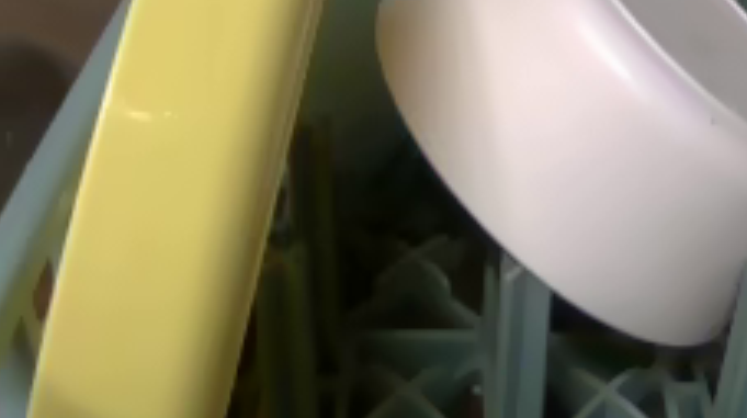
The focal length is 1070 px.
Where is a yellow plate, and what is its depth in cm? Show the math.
Position in the image: (195, 126)
Endpoints: (83, 178), (269, 221)
Size in pixels = √((269 − 83)² + (221 − 178)²) = 191 px
Real size ≈ 2.3 cm
Depth = focal length × real size / size in pixels = 1070 × 2.3 / 191 = 12.9 cm
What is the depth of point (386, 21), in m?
0.253
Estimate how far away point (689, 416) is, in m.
0.294
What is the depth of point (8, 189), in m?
0.386
